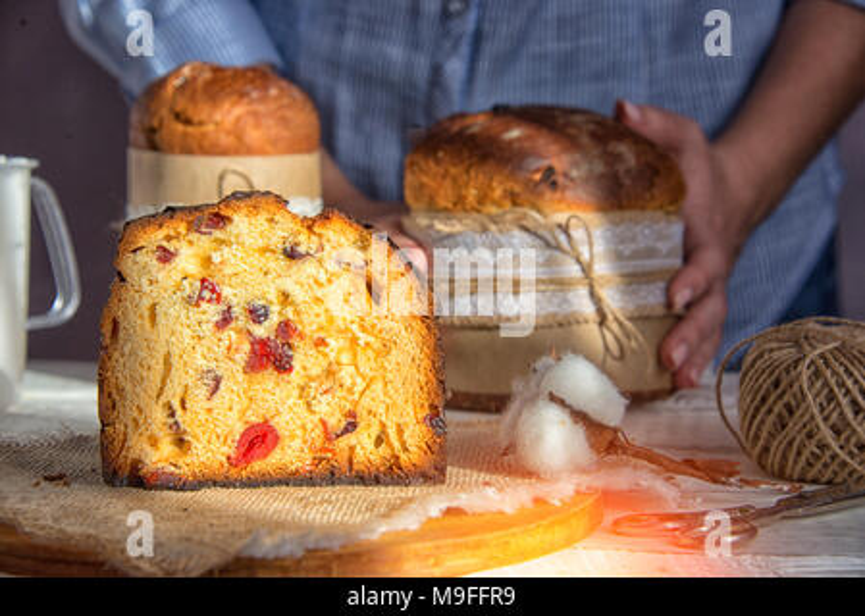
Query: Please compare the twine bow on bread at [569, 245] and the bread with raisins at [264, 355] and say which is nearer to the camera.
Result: bread with raisins
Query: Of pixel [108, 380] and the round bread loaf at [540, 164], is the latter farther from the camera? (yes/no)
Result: Yes.
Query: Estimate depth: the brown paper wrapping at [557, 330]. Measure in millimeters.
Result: 1021
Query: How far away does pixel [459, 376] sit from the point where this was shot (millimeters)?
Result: 1038
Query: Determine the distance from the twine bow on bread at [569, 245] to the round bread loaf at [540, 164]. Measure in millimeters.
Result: 48
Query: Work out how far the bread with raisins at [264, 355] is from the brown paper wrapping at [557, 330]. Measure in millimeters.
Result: 222
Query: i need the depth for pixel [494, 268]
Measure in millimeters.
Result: 1013
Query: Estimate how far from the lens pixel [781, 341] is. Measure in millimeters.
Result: 908
